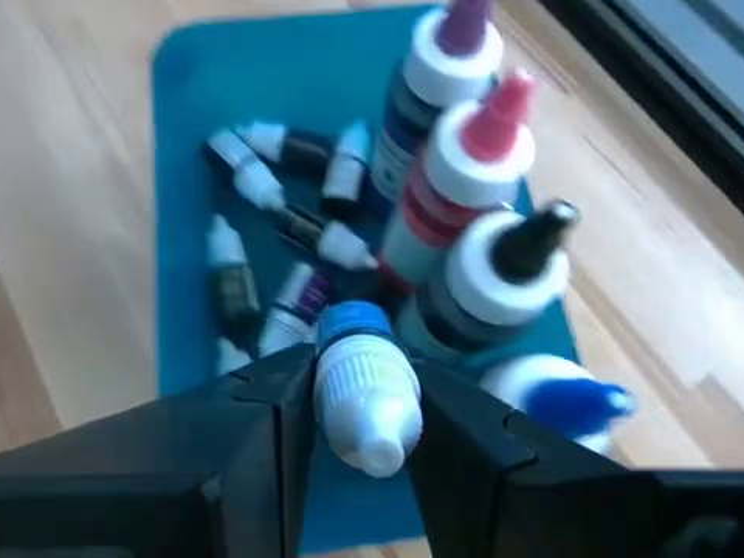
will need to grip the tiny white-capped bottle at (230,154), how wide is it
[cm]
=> ~1.7 centimetres
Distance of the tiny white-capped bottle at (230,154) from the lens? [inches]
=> ~8.8 inches
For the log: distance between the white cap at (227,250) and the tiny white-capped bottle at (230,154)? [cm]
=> ~4.6 centimetres
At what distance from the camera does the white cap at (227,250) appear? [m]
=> ~0.210 metres
